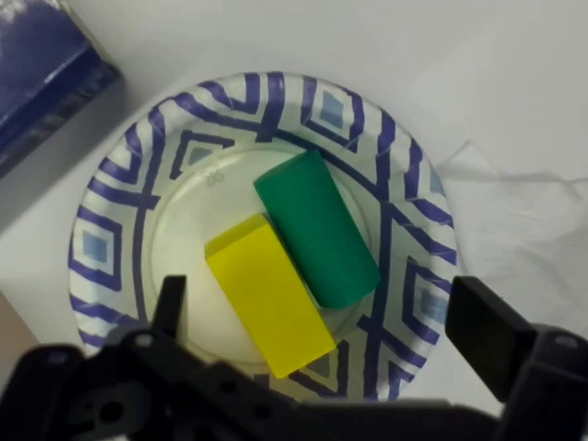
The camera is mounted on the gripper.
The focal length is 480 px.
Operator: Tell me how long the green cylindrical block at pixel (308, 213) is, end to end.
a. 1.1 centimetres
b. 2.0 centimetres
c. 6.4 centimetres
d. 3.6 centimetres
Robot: c. 6.4 centimetres
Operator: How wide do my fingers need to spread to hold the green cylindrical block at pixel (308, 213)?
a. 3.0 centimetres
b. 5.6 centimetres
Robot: a. 3.0 centimetres
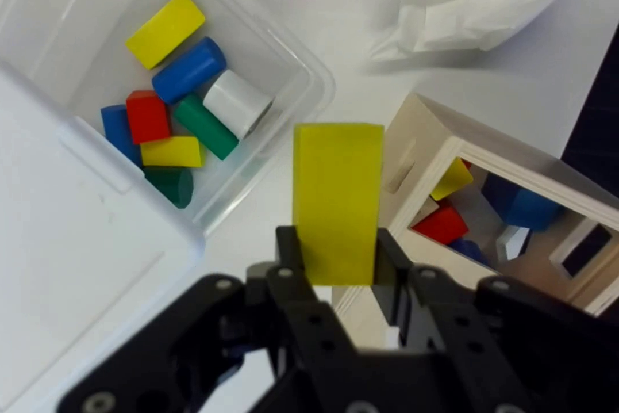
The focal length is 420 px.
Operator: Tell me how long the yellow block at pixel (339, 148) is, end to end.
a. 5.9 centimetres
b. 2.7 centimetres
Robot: a. 5.9 centimetres
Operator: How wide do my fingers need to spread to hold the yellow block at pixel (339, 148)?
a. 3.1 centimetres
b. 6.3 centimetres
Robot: a. 3.1 centimetres
